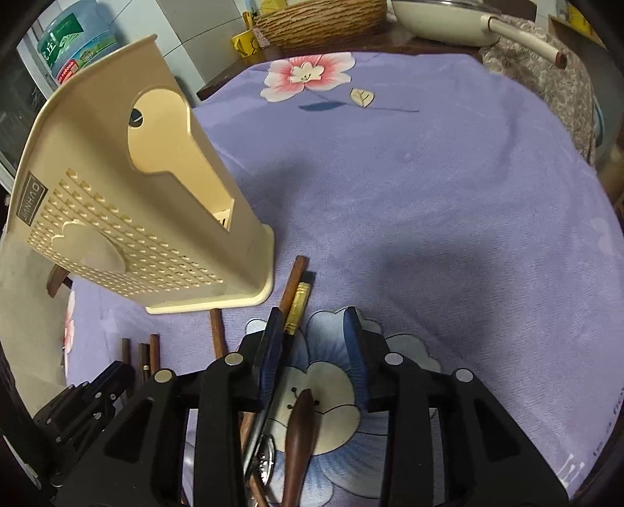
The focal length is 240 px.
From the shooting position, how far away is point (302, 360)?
127 millimetres

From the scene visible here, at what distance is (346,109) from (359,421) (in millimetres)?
283

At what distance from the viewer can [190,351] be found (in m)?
0.150

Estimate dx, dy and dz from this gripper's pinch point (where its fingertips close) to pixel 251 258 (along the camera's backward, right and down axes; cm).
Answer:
(-1.1, -3.7, -3.2)

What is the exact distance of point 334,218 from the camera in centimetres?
16.7

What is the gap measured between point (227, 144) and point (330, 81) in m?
0.177

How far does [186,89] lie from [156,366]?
34.45 inches

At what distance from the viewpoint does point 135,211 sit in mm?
68

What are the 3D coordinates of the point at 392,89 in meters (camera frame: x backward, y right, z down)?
(-0.229, 0.098, -0.195)

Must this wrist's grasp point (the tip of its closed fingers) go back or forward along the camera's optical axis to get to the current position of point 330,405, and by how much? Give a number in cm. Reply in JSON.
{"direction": "back", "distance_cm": 1.9}

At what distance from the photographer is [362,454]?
0.090 m

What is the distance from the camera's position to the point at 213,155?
0.113 meters

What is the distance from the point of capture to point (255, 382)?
68 millimetres

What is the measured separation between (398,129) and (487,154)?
0.281 feet

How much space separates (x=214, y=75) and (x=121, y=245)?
2.785 ft

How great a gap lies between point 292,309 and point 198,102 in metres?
0.880

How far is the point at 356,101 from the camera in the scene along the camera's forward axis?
0.239 meters

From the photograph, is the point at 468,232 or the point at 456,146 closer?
the point at 468,232

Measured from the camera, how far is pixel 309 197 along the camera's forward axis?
185mm

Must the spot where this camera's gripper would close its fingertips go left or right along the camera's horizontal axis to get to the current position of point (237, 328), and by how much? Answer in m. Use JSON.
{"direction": "left", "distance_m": 0.050}

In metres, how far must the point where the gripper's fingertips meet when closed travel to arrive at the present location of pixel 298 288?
0.023

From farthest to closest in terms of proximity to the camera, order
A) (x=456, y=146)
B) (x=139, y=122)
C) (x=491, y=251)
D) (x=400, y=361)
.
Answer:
(x=456, y=146) > (x=491, y=251) > (x=139, y=122) > (x=400, y=361)

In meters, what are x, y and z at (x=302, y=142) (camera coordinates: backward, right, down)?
(-0.225, -0.010, -0.110)

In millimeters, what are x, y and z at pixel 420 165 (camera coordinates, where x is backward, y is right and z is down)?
(-166, 85, -67)

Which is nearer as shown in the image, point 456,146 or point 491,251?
point 491,251

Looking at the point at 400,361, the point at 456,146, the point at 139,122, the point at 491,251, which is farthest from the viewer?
the point at 456,146
